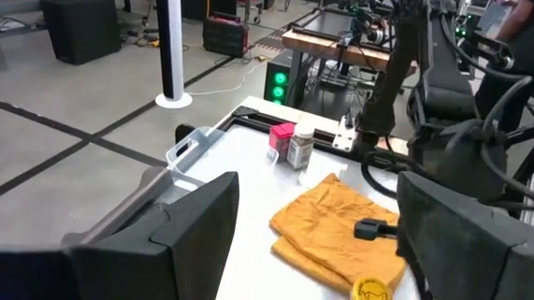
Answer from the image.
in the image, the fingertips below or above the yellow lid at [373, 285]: above
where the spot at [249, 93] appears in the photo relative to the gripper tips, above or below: above
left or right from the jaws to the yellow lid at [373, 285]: right
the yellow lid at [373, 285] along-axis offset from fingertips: 269 millimeters
